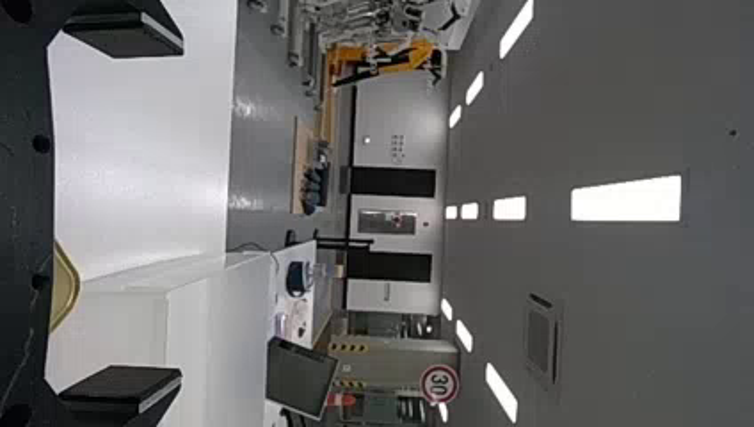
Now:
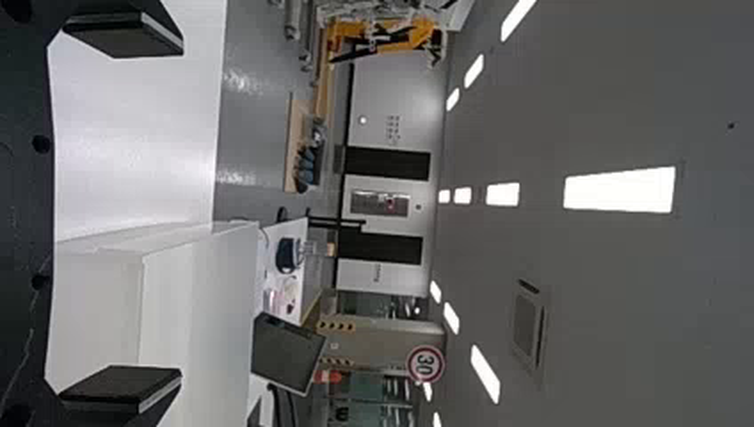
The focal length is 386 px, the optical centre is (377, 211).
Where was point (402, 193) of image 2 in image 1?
[409, 210]
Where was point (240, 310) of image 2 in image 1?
[255, 338]
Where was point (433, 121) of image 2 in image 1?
[436, 139]
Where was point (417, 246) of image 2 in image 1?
[425, 263]
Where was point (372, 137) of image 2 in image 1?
[377, 157]
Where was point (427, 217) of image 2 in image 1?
[435, 234]
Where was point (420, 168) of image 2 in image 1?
[426, 185]
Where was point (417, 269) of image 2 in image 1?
[426, 287]
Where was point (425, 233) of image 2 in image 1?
[434, 250]
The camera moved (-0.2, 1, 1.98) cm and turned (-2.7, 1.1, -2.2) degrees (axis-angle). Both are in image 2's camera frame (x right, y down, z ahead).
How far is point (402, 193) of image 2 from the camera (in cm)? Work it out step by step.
Match in image 1: (409, 210)
Lens distortion: small
With the camera's turn undone = (409, 210) rotated by (2.7, -1.1, 2.2) degrees = (402, 193)
Shift in x = 402 - 402 = 0 px, too small to triangulate
Depth ~ 851.3 cm
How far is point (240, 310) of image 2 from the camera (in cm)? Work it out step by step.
Match in image 1: (255, 338)
Lens distortion: small
With the camera's turn undone = (255, 338) rotated by (2.7, -1.1, 2.2) degrees = (244, 314)
Shift in x = 244 - 240 = 4 px, too small to triangulate
Depth ~ 52.4 cm
